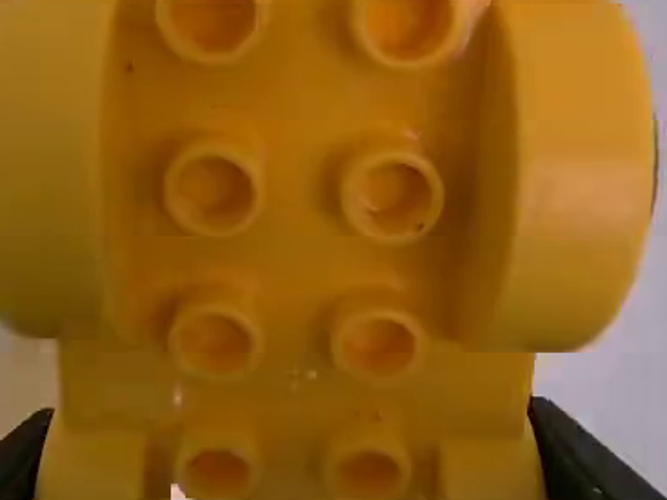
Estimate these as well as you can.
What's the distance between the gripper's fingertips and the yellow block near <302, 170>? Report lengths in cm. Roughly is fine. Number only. 5
